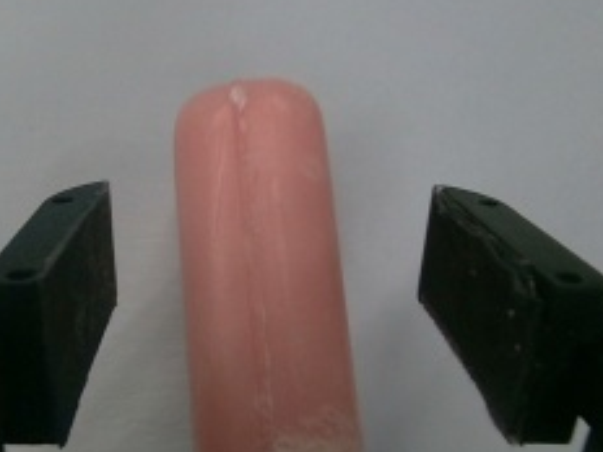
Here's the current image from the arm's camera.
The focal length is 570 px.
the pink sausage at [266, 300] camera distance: 9.8 cm
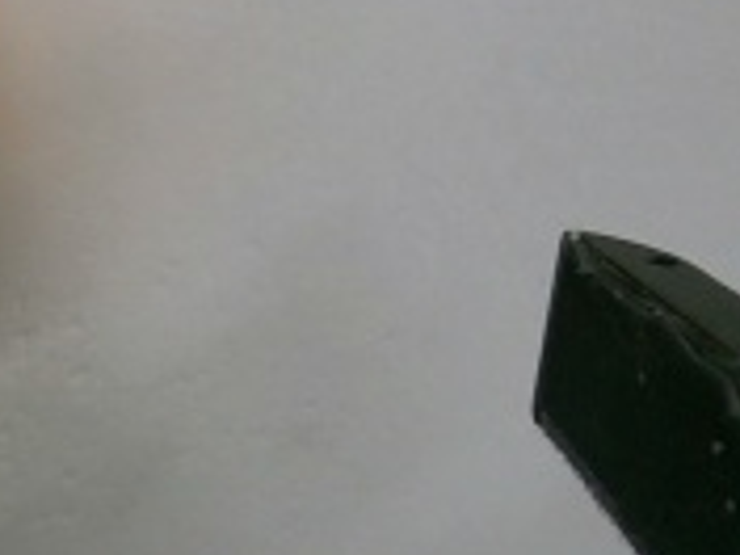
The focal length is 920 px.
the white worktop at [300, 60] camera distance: 19.8 cm
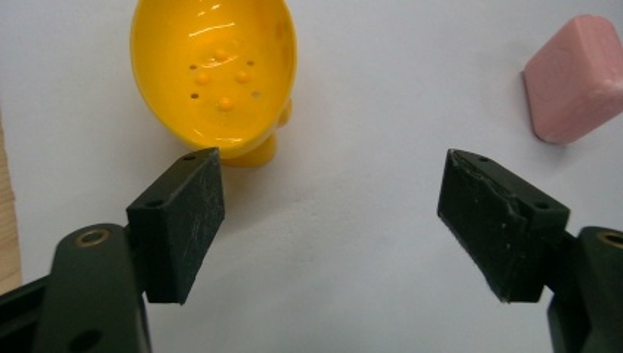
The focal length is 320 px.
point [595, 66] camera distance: 19.3 cm
